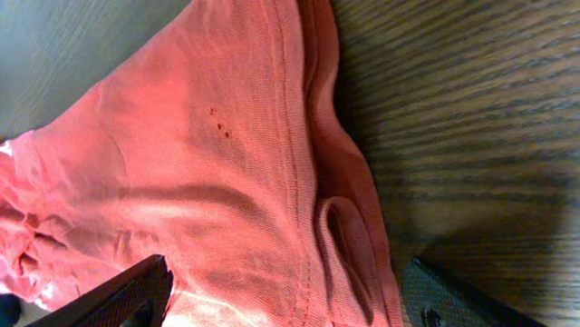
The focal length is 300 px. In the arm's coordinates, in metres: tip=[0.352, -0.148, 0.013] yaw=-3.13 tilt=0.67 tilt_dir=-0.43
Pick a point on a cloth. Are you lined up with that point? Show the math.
Cloth: at (198, 167)
Going straight down, the gripper lands at: (312, 251)
Gap right in the image ~ -0.074 m
Gap up in the image ~ 0.023 m
Image right, in the arm's axes = (cos(yaw), sin(yaw)) = (cos(-3.13), sin(-3.13)) = (-1.000, -0.012)
Image up, in the arm's axes = (-sin(yaw), cos(yaw)) = (0.012, -1.000)
Move = gap right * image right + gap up * image up = -0.074 * (-1.000, -0.012) + 0.023 * (0.012, -1.000) = (0.074, -0.022) m
New position = tip + move = (0.352, -0.148) + (0.074, -0.022) = (0.426, -0.170) m
Distance to move = sqrt(0.074**2 + (-0.022)**2) = 0.077 m
Lined up (within 0.02 m)? 0.077 >= 0.02, so no
